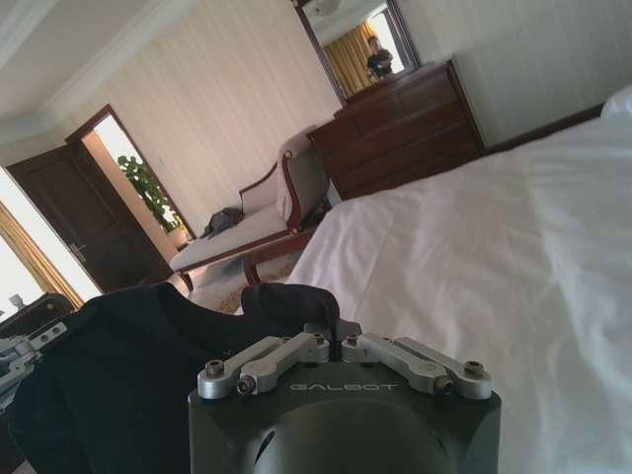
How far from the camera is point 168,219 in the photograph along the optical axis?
19.207 ft

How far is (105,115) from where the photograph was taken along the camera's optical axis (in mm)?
4266

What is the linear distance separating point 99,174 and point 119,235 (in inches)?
31.86

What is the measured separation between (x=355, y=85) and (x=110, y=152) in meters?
3.50

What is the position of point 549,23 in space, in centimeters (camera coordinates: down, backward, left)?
(-149.4, -263.8, -163.9)

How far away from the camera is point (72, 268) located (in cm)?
445.0

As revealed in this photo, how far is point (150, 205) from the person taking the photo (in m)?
5.53

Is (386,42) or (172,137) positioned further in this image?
(172,137)

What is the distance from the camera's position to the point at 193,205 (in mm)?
4455

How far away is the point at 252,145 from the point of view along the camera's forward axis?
151.11 inches

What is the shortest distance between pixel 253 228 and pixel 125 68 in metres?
2.19

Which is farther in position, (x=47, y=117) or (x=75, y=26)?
(x=47, y=117)

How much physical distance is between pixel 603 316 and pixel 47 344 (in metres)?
0.66

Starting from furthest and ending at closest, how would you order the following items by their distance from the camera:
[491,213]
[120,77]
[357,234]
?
1. [120,77]
2. [357,234]
3. [491,213]

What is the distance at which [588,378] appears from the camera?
471 millimetres

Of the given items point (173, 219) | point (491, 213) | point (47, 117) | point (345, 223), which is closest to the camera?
point (491, 213)

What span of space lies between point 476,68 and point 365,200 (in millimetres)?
2083

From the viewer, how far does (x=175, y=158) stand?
4228mm

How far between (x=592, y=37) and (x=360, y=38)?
158.7 cm

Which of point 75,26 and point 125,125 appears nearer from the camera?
point 75,26

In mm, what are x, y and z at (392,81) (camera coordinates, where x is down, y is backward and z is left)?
(-1257, -3053, -641)

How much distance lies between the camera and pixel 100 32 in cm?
346.6

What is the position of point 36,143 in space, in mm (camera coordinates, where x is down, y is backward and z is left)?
(-1102, -4384, 3159)
